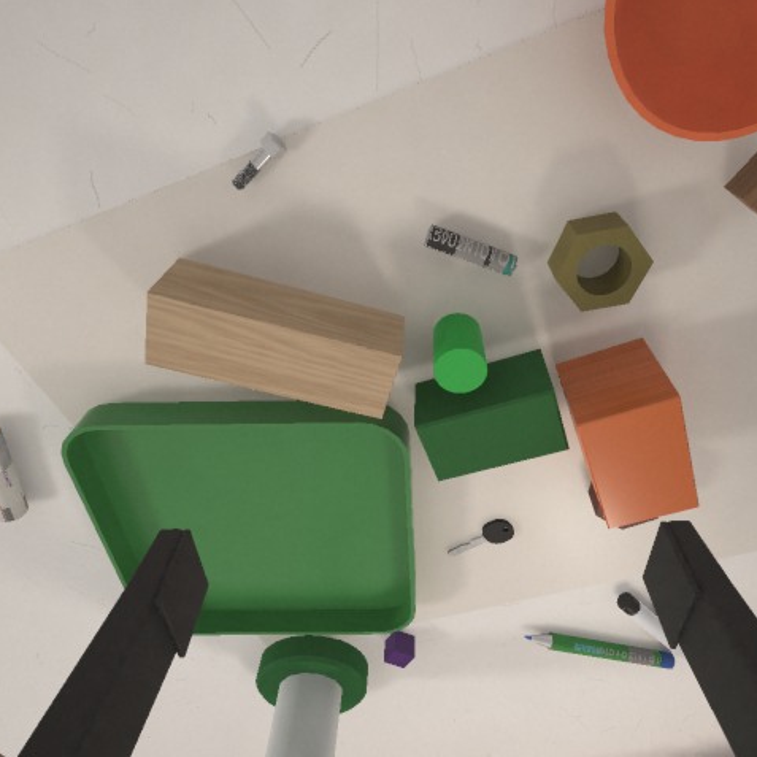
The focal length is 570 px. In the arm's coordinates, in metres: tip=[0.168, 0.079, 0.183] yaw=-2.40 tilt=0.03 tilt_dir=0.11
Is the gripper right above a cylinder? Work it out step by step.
Cylinder: pixel (459, 353)
Going straight down, the gripper lands at: (424, 259)
Error right in the picture ≈ 0.016 m
Error up in the picture ≈ -0.031 m
Picture right, in the arm's axes = (cos(yaw), sin(yaw)) = (cos(-2.40), sin(-2.40)) = (-0.737, -0.675)
Picture up, in the arm's axes = (-sin(yaw), cos(yaw)) = (0.675, -0.737)
Move = error right × picture right + error up × picture up = 0.016 × (-0.737, -0.675) + (-0.031) × (0.675, -0.737) = (-0.033, 0.012) m
New position = tip + move = (0.168, 0.079) + (-0.033, 0.012) = (0.135, 0.091) m
Distance to move = √((-0.033)² + 0.012²) = 0.035 m
Lined up (within 0.02 m)? 0.035 ≥ 0.02, so no
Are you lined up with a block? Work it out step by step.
Block: pixel (273, 338)
Going straight down, the gripper lands at: (424, 259)
Error right in the picture ≈ -0.068 m
Error up in the picture ≈ -0.020 m
Picture right, in the arm's axes = (cos(yaw), sin(yaw)) = (cos(-2.40), sin(-2.40)) = (-0.737, -0.675)
Picture up, in the arm's axes = (-sin(yaw), cos(yaw)) = (0.675, -0.737)
Move = error right × picture right + error up × picture up = -0.068 × (-0.737, -0.675) + (-0.020) × (0.675, -0.737) = (0.037, 0.061) m
New position = tip + move = (0.168, 0.079) + (0.037, 0.061) = (0.205, 0.140) m
Distance to move = √(0.037² + 0.061²) = 0.071 m
Lined up (within 0.02 m)? 0.071 ≥ 0.02, so no
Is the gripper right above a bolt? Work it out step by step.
Bolt: pixel (261, 159)
Going straight down, the gripper lands at: (424, 259)
Error right in the picture ≈ -0.071 m
Error up in the picture ≈ 0.050 m
Picture right, in the arm's axes = (cos(yaw), sin(yaw)) = (cos(-2.40), sin(-2.40)) = (-0.737, -0.675)
Picture up, in the arm's axes = (-sin(yaw), cos(yaw)) = (0.675, -0.737)
Move = error right × picture right + error up × picture up = -0.071 × (-0.737, -0.675) + 0.050 × (0.675, -0.737) = (0.086, 0.011) m
New position = tip + move = (0.168, 0.079) + (0.086, 0.011) = (0.254, 0.090) m
Distance to move = √(0.086² + 0.011²) = 0.087 m
Lined up (within 0.02 m)? 0.087 ≥ 0.02, so no
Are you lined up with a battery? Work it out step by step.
Battery: pixel (470, 251)
Going straight down, the gripper lands at: (424, 259)
Error right in the picture ≈ 0.022 m
Error up in the picture ≈ 0.009 m
Picture right, in the arm's axes = (cos(yaw), sin(yaw)) = (cos(-2.40), sin(-2.40)) = (-0.737, -0.675)
Picture up, in the arm's axes = (-sin(yaw), cos(yaw)) = (0.675, -0.737)
Move = error right × picture right + error up × picture up = 0.022 × (-0.737, -0.675) + 0.009 × (0.675, -0.737) = (-0.010, -0.021) m
New position = tip + move = (0.168, 0.079) + (-0.010, -0.021) = (0.158, 0.058) m
Distance to move = √((-0.010)² + (-0.021)²) = 0.023 m
Lined up (within 0.02 m)? 0.023 ≥ 0.02, so no
